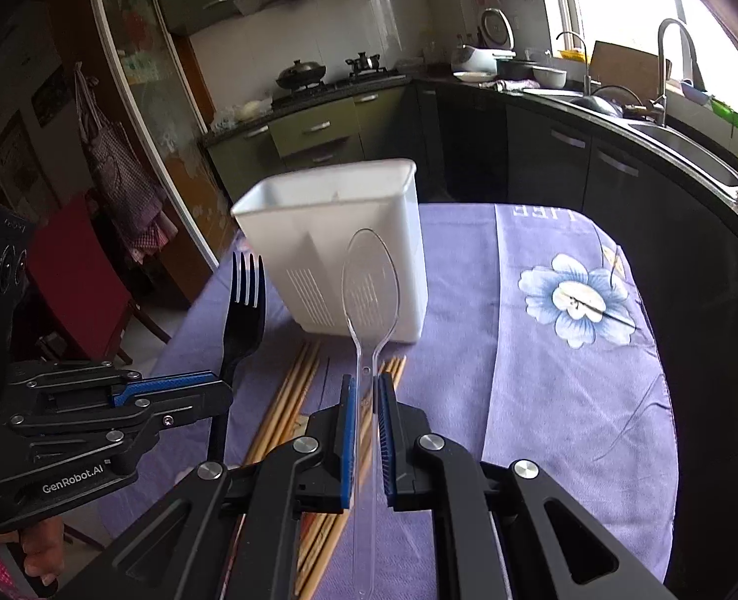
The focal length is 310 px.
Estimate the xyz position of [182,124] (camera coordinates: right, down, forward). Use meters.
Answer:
(-1.003, -0.969, 1.233)

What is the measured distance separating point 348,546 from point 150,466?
0.787 feet

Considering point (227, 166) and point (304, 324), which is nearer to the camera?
point (304, 324)

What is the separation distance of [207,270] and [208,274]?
21 millimetres

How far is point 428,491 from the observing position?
66mm

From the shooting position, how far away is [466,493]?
0.059 m

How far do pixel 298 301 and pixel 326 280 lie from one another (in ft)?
0.173

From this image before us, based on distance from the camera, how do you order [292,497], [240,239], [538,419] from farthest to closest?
[240,239] → [538,419] → [292,497]

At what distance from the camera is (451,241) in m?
0.389

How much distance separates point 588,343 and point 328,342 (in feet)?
0.878

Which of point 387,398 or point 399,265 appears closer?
point 387,398

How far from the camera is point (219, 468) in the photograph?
0.065m

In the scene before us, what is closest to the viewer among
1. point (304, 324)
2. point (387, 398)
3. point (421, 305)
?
point (387, 398)

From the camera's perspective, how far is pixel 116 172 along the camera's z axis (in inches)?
33.39

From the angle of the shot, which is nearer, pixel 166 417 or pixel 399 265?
pixel 166 417

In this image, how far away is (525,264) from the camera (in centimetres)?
33.2

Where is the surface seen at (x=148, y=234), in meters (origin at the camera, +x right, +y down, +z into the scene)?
(-1.012, -0.313, 1.126)

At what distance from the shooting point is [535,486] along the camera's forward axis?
0.058m

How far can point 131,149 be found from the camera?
0.877 metres

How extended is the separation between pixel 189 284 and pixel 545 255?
1.619 m

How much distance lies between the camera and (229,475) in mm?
67

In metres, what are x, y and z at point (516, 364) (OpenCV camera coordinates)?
(0.134, 0.057, 0.250)

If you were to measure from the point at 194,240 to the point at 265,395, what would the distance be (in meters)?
1.209
